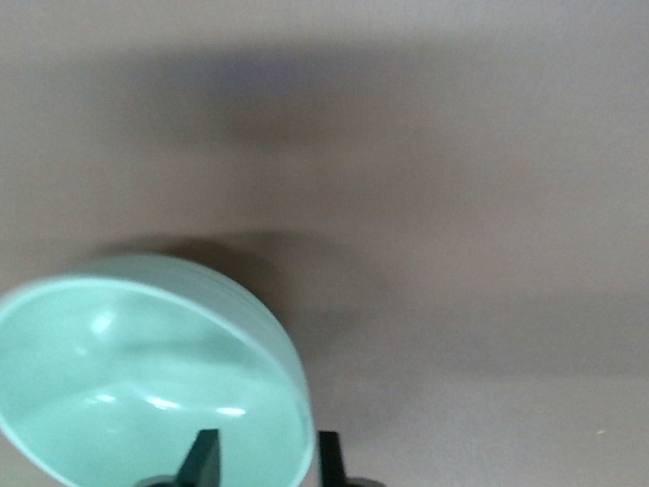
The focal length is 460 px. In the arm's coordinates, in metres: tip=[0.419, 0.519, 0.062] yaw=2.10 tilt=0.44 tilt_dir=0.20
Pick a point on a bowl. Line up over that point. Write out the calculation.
Bowl: at (130, 383)
Where the gripper would land: (297, 341)
Error right in the image ≈ -0.081 m
Error up in the image ≈ -0.020 m
Image right, in the arm's axes = (cos(yaw), sin(yaw)) = (cos(2.10), sin(2.10)) = (-0.505, 0.863)
Image up, in the arm's axes = (-sin(yaw), cos(yaw)) = (-0.863, -0.505)
Move = error right × image right + error up × image up = -0.081 × (-0.505, 0.863) + (-0.020) × (-0.863, -0.505) = (0.058, -0.060) m
New position = tip + move = (0.419, 0.519) + (0.058, -0.060) = (0.477, 0.459) m
Distance to move = √(0.058² + (-0.060)²) = 0.083 m
Lined up before moving (within 0.02 m)? 0.083 ≥ 0.02, so no
